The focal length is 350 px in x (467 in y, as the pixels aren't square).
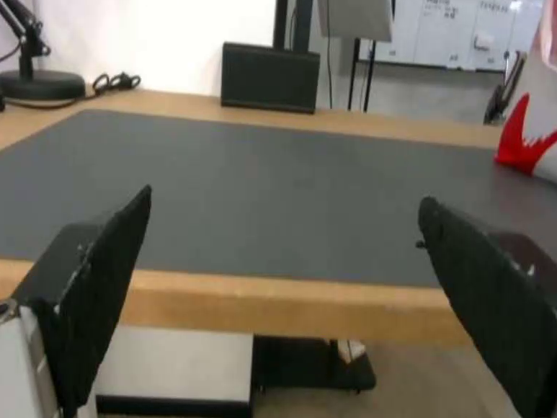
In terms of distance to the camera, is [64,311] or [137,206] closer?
[64,311]

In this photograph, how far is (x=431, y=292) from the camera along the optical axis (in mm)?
257

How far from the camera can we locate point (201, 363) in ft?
3.529

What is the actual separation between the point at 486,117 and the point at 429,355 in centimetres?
149.9

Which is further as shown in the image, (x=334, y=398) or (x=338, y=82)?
(x=338, y=82)

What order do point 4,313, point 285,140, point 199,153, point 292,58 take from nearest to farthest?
point 4,313, point 199,153, point 285,140, point 292,58

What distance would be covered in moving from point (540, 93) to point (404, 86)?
2.988 m

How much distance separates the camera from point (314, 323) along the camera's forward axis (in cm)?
24.6

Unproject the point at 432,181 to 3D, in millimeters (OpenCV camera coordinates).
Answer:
(196, -27, 459)

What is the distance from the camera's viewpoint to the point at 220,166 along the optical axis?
41.3 centimetres

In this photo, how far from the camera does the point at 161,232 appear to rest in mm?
276

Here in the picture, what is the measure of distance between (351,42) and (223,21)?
2.461 meters

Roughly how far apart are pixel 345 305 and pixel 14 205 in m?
0.271

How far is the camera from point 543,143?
0.499 metres

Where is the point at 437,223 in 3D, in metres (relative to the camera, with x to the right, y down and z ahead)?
(0.052, 0.003, 0.119)

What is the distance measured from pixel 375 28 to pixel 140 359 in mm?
1650

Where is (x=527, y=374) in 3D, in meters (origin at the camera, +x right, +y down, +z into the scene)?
(0.059, 0.029, 0.086)

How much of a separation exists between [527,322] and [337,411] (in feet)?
4.061

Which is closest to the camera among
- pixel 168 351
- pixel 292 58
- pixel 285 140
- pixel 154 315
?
pixel 154 315

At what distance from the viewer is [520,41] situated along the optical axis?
3165mm

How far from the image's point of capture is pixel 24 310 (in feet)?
0.243

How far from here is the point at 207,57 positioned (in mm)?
821

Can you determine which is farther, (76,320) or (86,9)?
(86,9)
